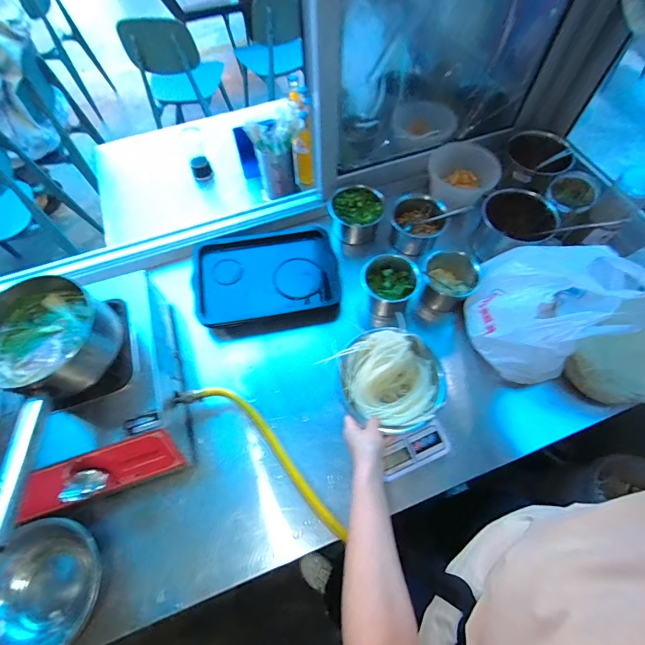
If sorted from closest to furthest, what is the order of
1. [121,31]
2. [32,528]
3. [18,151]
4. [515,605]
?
[515,605]
[32,528]
[18,151]
[121,31]

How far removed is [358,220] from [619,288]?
0.501 metres

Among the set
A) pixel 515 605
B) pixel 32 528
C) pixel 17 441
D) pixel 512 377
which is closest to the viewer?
pixel 515 605

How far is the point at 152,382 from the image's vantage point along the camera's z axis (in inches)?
22.54

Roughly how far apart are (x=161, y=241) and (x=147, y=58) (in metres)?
1.471

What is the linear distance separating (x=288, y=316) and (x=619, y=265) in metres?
0.596

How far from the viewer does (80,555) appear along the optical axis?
1.820 ft

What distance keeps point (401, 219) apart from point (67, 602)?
0.966 m

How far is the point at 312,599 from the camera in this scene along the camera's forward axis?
3.654 ft

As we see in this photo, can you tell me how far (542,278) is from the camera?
62.2cm

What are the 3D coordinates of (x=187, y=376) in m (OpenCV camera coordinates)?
(-0.294, 0.117, 0.746)

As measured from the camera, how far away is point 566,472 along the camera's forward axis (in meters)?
1.069

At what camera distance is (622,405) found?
632 mm

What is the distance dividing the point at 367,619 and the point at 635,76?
2865mm

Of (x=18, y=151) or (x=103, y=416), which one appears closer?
(x=103, y=416)

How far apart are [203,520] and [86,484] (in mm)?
196

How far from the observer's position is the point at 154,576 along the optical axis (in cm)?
54.7

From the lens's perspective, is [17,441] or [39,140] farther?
[39,140]

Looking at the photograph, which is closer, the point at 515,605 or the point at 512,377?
the point at 515,605

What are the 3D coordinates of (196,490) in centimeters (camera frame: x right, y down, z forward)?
(-22.7, 30.3, 61.6)

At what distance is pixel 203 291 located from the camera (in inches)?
29.17

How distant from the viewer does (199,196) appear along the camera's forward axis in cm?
108.3

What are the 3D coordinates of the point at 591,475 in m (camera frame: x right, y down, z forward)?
(0.782, 0.444, 0.993)
